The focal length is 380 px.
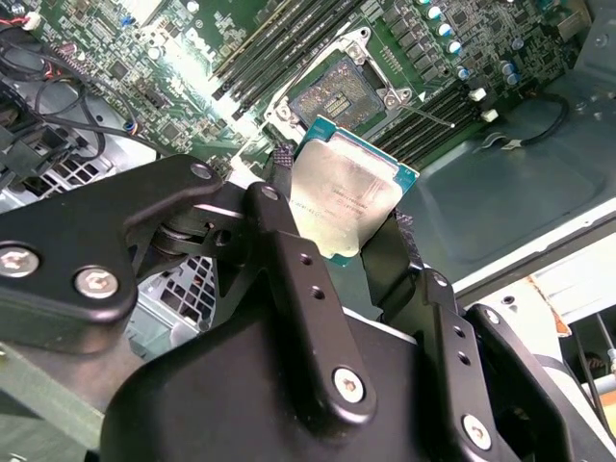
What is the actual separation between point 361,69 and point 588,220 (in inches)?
7.19

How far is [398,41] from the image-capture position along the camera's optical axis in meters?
0.275

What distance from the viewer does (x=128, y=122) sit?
1.030ft

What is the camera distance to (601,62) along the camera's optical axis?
8.52 inches

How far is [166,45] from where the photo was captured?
0.934 feet

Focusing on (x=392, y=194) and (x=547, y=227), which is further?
(x=547, y=227)

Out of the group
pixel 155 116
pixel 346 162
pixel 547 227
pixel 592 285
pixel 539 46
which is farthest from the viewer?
pixel 592 285

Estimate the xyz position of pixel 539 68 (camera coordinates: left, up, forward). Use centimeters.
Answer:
(-17.4, 12.0, 28.2)

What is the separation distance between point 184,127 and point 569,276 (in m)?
0.430

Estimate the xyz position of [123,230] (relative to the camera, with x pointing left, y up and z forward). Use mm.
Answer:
(36, 0, 75)

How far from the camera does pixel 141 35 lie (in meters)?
0.281

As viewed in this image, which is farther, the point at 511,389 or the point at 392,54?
the point at 392,54

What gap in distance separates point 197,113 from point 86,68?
0.090 m

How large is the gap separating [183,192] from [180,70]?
0.787 feet

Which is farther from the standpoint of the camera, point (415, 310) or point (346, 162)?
point (346, 162)

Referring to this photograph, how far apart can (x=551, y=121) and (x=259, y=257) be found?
0.850ft

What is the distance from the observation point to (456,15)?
0.874ft

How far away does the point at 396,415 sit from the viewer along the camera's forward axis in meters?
0.071

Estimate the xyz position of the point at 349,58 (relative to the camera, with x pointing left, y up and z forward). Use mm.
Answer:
(-32, 127, 283)

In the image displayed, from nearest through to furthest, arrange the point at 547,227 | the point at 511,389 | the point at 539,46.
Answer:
the point at 511,389, the point at 547,227, the point at 539,46

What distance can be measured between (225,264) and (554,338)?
0.395m

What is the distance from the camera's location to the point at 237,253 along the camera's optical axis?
0.112 meters

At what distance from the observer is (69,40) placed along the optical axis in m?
0.286
